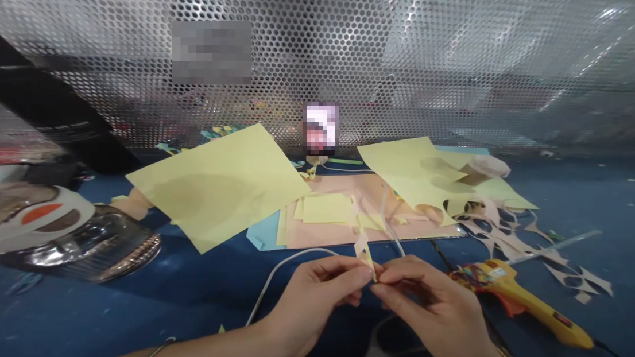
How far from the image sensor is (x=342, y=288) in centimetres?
16.5

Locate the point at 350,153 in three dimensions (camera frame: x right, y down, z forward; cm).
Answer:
(9.7, -9.9, 52.1)

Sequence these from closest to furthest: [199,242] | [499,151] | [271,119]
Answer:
[199,242]
[271,119]
[499,151]

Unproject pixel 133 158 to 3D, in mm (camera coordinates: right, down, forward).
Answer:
(-470, -71, 472)

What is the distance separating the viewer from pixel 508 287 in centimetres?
23.1

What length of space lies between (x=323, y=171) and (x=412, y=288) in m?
0.325

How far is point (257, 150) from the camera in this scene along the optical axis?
32.6cm

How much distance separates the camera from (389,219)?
33.4cm

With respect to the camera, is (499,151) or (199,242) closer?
(199,242)

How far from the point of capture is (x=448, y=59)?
39.1 centimetres

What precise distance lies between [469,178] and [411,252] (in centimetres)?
28.0

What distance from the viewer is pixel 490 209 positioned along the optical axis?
1.078 feet

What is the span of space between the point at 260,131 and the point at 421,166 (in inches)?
15.41

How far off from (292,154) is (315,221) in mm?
284

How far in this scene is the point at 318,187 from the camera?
0.406 metres

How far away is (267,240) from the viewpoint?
0.967 feet

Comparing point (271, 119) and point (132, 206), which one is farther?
point (271, 119)

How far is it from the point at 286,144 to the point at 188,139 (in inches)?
12.66

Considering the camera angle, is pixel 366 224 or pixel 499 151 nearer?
pixel 366 224

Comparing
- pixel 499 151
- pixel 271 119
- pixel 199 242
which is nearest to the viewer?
pixel 199 242

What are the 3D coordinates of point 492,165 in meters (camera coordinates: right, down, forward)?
(0.371, -0.038, 0.372)

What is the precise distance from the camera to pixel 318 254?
0.262m

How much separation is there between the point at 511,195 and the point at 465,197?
0.385ft
